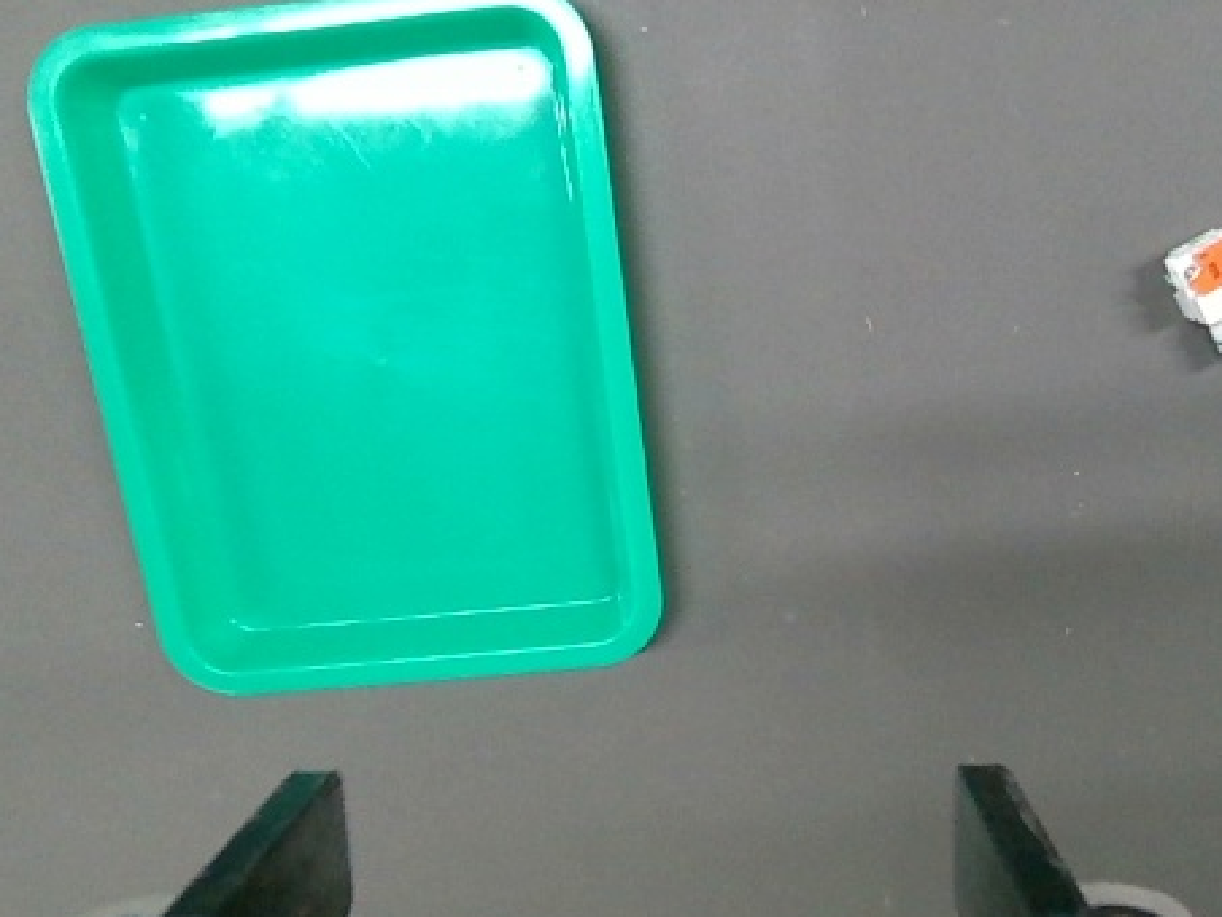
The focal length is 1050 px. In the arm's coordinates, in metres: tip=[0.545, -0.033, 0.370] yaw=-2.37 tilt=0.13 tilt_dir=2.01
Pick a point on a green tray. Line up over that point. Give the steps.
Green tray: pixel (338, 217)
Going straight down, the gripper lands at: (731, 411)
Offset right in the image ~ -0.192 m
Offset up in the image ~ 0.101 m
Image right, in the arm's axes = (cos(yaw), sin(yaw)) = (cos(-2.37), sin(-2.37)) = (-0.717, -0.697)
Image up, in the arm's axes = (-sin(yaw), cos(yaw)) = (0.697, -0.717)
Move = offset right * image right + offset up * image up = -0.192 * (-0.717, -0.697) + 0.101 * (0.697, -0.717) = (0.208, 0.061) m
Goal = tip + move = (0.545, -0.033) + (0.208, 0.061) = (0.753, 0.028) m
Distance to move = sqrt(0.208**2 + 0.061**2) = 0.217 m
Lined up to begin with (within 0.02 m)? 0.217 >= 0.02, so no
